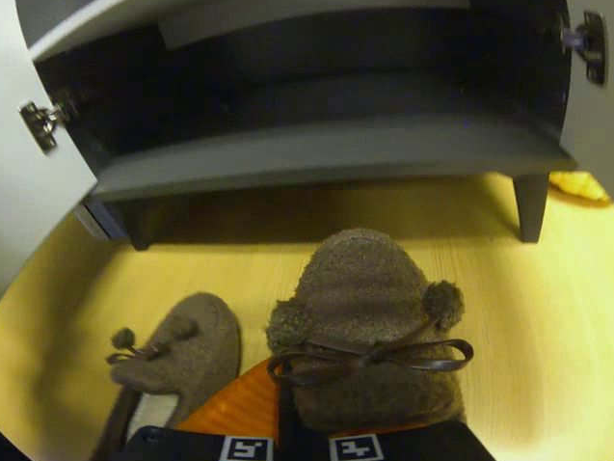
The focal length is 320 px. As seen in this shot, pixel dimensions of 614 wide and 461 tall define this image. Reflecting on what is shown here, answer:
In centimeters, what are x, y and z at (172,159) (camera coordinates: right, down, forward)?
(-13.7, -8.1, 28.2)

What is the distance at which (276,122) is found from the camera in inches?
11.70

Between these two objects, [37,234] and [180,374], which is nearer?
[180,374]

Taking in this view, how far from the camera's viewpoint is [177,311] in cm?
22.9

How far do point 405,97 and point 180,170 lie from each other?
0.25 m

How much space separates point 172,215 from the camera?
1.432ft

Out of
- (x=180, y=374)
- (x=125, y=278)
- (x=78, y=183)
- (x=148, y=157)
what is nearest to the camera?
(x=180, y=374)

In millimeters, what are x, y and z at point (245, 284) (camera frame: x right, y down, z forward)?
(-64, 63, 309)

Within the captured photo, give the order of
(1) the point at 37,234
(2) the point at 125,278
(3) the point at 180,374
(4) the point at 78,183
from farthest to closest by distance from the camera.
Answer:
(2) the point at 125,278
(4) the point at 78,183
(1) the point at 37,234
(3) the point at 180,374

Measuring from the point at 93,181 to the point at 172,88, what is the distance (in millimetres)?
253

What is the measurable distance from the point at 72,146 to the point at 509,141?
414mm

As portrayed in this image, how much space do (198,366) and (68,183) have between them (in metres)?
0.24

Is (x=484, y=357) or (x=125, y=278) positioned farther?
(x=125, y=278)

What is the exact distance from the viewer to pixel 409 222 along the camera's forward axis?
323mm

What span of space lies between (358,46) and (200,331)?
49.5 cm

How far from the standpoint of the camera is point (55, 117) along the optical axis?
0.21m

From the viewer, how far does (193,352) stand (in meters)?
0.19

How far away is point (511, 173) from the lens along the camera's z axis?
18.6 centimetres

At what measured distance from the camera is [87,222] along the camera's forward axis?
410mm

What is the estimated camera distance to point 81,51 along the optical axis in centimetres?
22.9

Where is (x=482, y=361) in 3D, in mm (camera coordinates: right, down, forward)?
(135, 115, 188)

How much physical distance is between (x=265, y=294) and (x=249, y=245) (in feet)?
0.27
